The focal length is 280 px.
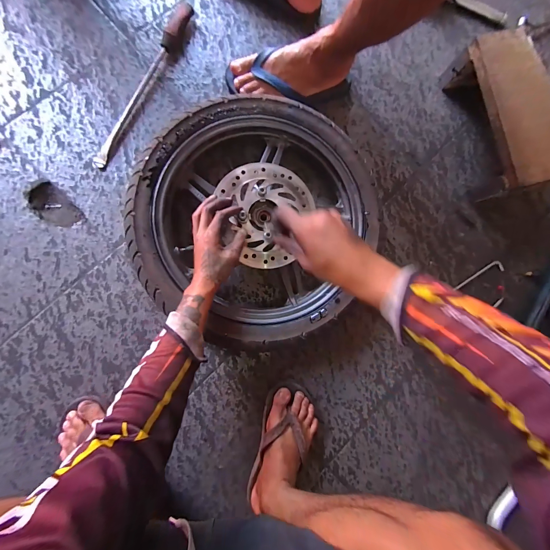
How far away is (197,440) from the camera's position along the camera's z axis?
21.19 inches

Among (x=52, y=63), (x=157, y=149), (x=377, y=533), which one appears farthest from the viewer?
(x=52, y=63)

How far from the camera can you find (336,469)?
57.3cm

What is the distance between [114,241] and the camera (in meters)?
0.541

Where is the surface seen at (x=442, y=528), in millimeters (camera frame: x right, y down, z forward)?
(147, 222, 249)

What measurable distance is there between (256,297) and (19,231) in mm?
448

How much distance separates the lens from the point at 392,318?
291 mm

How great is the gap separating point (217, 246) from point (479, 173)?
0.632 m

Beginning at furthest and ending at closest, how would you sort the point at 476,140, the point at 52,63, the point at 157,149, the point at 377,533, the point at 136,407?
the point at 476,140, the point at 52,63, the point at 157,149, the point at 136,407, the point at 377,533

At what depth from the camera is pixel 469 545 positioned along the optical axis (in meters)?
0.222

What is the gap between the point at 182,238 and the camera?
0.544 meters

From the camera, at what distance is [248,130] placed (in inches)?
21.16

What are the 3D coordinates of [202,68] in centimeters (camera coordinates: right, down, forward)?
(-14.9, -42.2, 58.1)

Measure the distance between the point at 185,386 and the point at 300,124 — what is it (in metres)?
0.485

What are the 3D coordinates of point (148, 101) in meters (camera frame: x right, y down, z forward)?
(-0.249, -0.342, 0.559)

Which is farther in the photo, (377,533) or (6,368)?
(6,368)

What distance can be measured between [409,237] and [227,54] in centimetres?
54.5

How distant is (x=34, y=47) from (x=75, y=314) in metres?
0.505

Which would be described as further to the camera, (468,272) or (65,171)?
(468,272)

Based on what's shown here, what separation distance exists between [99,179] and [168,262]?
8.96 inches

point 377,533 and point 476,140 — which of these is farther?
point 476,140

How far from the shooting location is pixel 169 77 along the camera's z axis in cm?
56.9

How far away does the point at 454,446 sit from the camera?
607 mm
